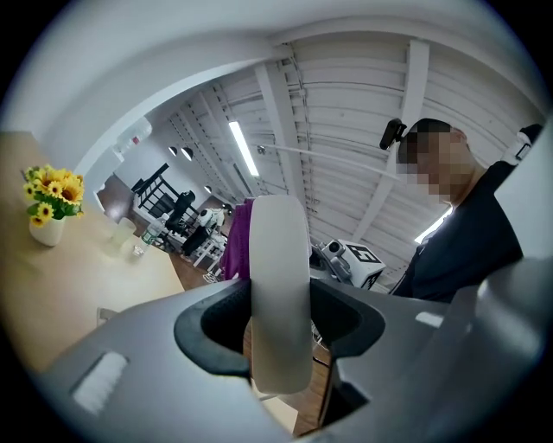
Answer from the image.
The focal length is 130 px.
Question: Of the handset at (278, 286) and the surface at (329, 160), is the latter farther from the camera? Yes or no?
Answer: Yes

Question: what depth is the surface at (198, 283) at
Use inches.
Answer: About 83.1 in

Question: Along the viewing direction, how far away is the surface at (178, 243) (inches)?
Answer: About 104.9 in

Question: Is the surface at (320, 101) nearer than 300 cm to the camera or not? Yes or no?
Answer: Yes

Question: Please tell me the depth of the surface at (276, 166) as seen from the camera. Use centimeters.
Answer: About 295.3 cm

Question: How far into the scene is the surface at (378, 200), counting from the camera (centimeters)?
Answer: About 165.0 cm

